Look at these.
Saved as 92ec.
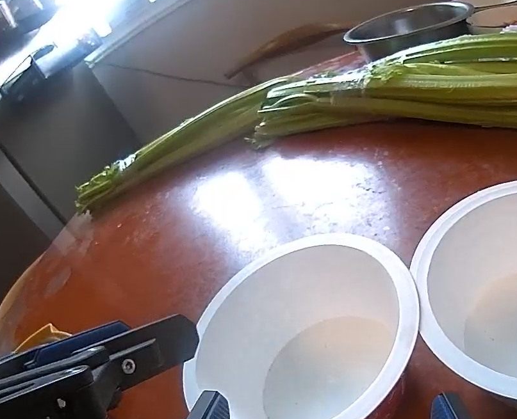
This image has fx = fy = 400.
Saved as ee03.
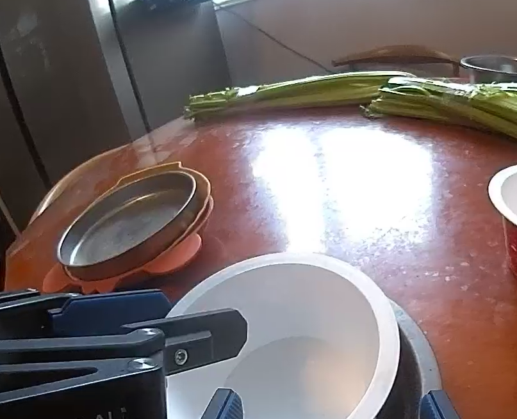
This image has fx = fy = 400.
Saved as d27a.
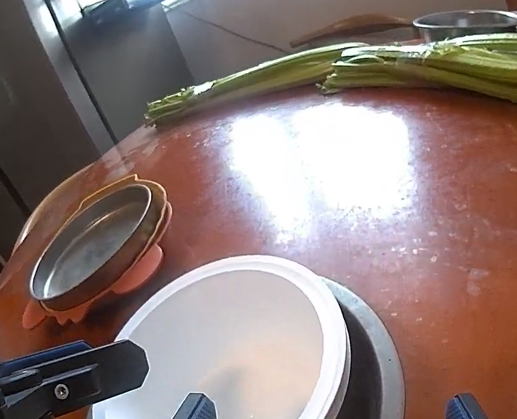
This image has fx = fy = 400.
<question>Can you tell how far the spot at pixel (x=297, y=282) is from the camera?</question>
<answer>149 millimeters.</answer>
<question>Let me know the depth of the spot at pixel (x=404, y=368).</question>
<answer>165 millimeters.</answer>
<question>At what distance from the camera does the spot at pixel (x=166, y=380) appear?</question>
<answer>163 millimeters.</answer>
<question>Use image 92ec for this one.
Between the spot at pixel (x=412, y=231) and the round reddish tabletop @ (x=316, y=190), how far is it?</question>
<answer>109 millimeters.</answer>
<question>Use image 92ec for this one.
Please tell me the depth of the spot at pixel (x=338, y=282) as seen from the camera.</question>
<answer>188 millimeters.</answer>
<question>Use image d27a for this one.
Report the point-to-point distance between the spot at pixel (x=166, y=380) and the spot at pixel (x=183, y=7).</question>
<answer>1515 millimeters.</answer>
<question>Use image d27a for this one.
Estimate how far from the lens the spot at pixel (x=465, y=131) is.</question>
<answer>326 millimeters.</answer>
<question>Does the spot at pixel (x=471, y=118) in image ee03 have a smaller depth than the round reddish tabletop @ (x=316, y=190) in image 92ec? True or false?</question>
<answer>False.</answer>
